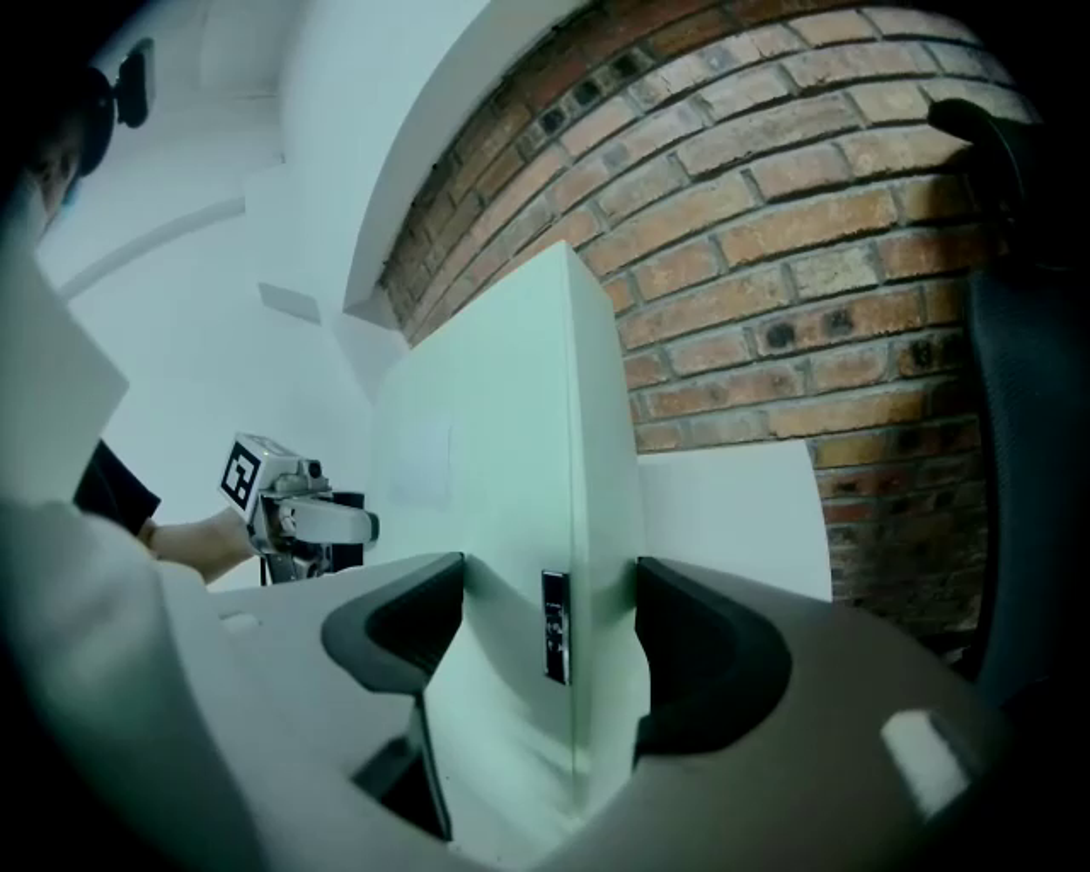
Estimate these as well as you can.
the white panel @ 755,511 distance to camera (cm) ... 24
